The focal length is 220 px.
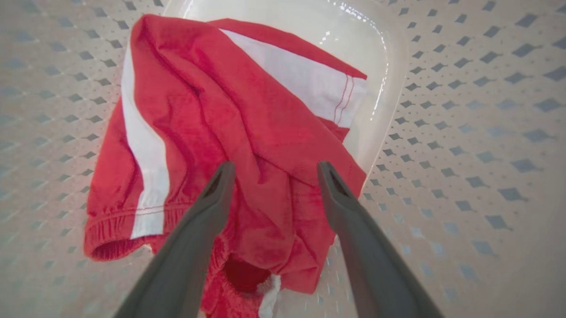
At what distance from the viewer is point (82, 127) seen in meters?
0.140

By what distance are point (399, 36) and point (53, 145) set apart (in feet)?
0.757

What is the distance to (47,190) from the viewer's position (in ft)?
0.417

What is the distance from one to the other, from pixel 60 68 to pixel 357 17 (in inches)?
7.50

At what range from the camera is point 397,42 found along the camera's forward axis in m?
0.143

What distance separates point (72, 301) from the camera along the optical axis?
0.379 feet

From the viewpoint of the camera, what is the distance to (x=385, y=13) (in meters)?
0.143

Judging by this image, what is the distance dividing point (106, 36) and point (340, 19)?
15.7 cm

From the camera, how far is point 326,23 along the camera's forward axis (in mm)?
160

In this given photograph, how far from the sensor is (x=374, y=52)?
0.156 meters

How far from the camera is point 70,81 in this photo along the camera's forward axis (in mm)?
124

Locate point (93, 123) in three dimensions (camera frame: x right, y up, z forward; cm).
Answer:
(-13.2, 2.0, 14.6)

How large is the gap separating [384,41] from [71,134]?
22.0 cm

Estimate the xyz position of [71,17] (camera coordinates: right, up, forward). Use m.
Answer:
(-0.115, 0.074, 0.110)

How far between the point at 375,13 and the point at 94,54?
186mm

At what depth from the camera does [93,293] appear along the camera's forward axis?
12.5 centimetres

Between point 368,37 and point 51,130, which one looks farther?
point 368,37

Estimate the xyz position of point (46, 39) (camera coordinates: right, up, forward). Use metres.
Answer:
(-0.123, 0.059, 0.104)

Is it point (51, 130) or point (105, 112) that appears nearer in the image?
point (51, 130)

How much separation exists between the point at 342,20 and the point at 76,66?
177 mm
